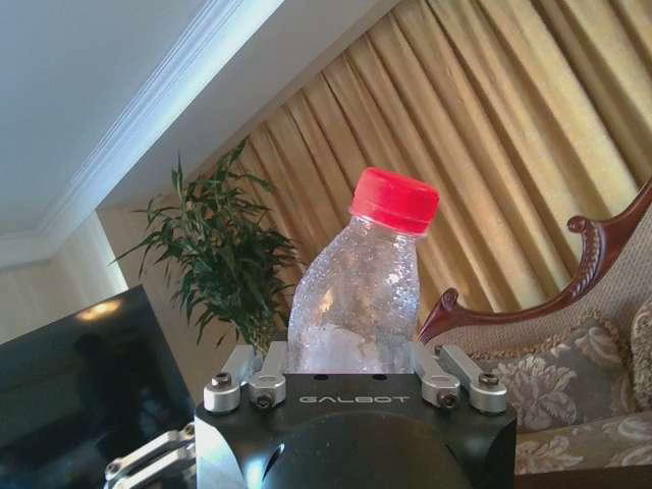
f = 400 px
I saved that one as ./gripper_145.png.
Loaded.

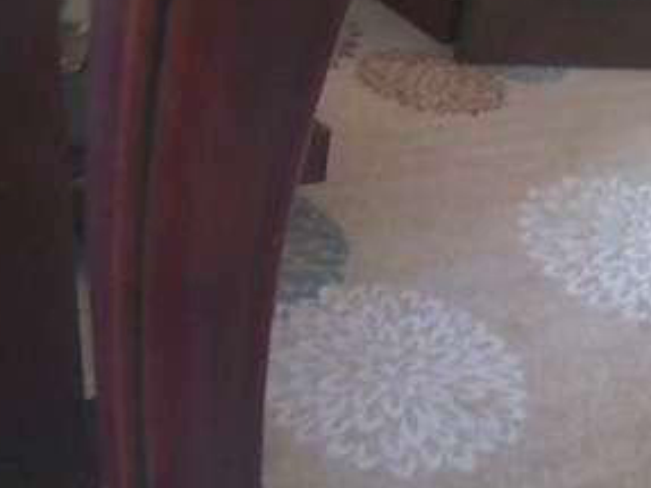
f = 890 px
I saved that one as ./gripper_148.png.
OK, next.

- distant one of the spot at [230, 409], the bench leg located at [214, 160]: The spot at [230, 409]
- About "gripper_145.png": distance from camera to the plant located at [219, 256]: 214cm
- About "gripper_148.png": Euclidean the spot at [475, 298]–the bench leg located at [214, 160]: 90cm
